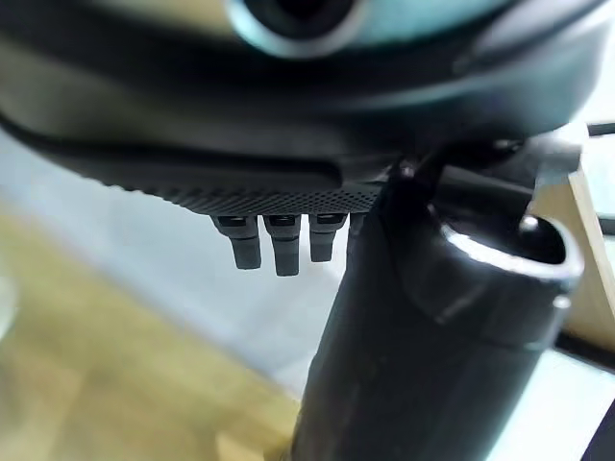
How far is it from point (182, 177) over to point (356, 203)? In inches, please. 1.8
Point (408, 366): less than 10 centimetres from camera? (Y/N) Y
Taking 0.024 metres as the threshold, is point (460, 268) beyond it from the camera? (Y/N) Y
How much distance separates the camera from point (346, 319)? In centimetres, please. 7.1
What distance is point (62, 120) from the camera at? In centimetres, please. 5.0
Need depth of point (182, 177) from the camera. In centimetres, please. 6.2
